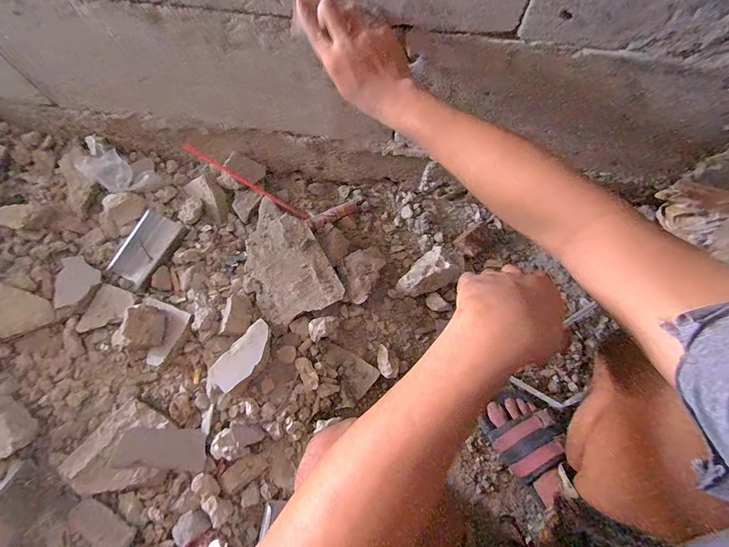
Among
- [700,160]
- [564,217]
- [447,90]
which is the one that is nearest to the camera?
[564,217]

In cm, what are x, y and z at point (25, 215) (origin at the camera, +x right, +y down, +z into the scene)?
(-66.1, -11.4, 66.8)

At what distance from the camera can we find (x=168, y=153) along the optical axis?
70.6 centimetres

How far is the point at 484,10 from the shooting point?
37.1 centimetres

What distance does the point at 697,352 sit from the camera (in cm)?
20.1

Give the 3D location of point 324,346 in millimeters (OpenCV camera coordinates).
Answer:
(-72, 133, 624)

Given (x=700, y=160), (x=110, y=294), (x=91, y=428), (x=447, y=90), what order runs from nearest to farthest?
(x=447, y=90), (x=700, y=160), (x=91, y=428), (x=110, y=294)

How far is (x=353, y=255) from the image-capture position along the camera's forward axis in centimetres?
66.4

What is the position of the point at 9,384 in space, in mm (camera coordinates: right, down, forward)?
(-597, 186, 577)

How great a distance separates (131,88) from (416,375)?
74.2 centimetres

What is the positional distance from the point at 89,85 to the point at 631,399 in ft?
2.974

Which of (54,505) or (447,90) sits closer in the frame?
(447,90)

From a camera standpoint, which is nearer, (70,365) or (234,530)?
(234,530)

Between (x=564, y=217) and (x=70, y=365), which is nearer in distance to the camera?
(x=564, y=217)

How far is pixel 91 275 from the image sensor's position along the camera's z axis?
0.647 metres

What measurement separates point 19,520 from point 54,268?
0.409 meters

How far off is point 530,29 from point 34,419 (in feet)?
2.963

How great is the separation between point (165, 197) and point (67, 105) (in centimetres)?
21.7

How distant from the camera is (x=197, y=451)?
56.2 cm

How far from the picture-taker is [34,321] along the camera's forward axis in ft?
2.008

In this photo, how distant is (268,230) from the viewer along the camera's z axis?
63.4 centimetres

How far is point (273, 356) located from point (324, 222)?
0.885 ft

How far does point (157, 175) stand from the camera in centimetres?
70.9
